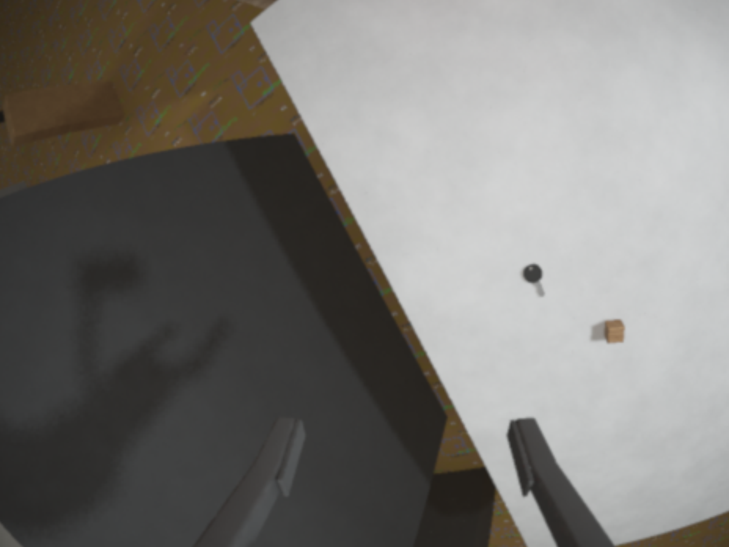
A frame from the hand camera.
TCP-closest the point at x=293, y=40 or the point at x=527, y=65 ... the point at x=527, y=65
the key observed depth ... 38.7 centimeters
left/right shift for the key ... 14.6 centimeters right
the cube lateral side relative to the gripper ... right
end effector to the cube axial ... 22.7 centimeters
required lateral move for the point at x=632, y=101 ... right
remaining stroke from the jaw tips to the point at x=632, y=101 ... 24.9 centimeters
